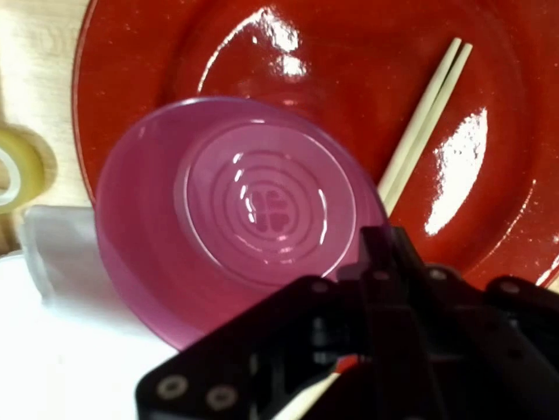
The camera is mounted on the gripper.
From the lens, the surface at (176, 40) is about 0.199m away.
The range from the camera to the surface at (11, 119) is 0.232m.
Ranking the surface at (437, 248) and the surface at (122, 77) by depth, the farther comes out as the surface at (437, 248).
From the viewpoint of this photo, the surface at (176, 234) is 0.202m away.
